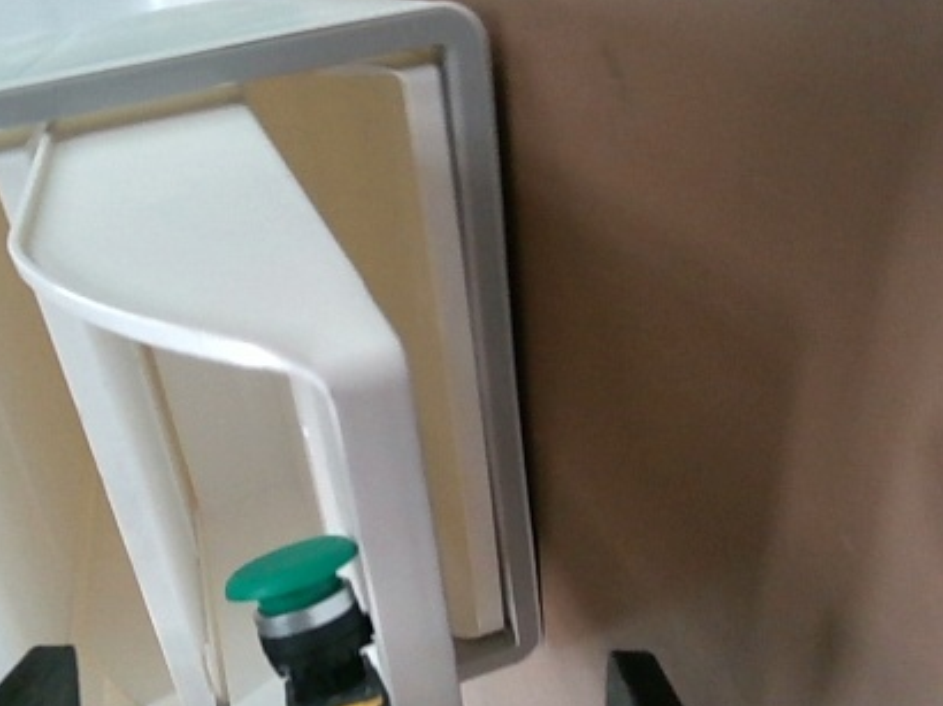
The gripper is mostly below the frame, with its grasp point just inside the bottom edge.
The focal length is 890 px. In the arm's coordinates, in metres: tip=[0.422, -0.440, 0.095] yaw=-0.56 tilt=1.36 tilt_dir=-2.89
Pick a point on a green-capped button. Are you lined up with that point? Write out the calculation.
Green-capped button: pixel (311, 594)
Going straight down, the gripper lands at: (814, 543)
Error right in the image: about -0.052 m
Error up in the image: about -0.061 m
Image right, in the arm's axes = (cos(yaw), sin(yaw)) = (cos(-0.56), sin(-0.56)) = (0.847, -0.531)
Image up, in the arm's axes = (-sin(yaw), cos(yaw)) = (0.531, 0.847)
Move = error right * image right + error up * image up = -0.052 * (0.847, -0.531) + (-0.061) * (0.531, 0.847) = (-0.076, -0.024) m
Goal = tip + move = (0.422, -0.440) + (-0.076, -0.024) = (0.346, -0.464) m
Distance to move = sqrt((-0.076)^2 + (-0.024)^2) = 0.080 m
Lined up (within 0.02 m)? 0.080 >= 0.02, so no
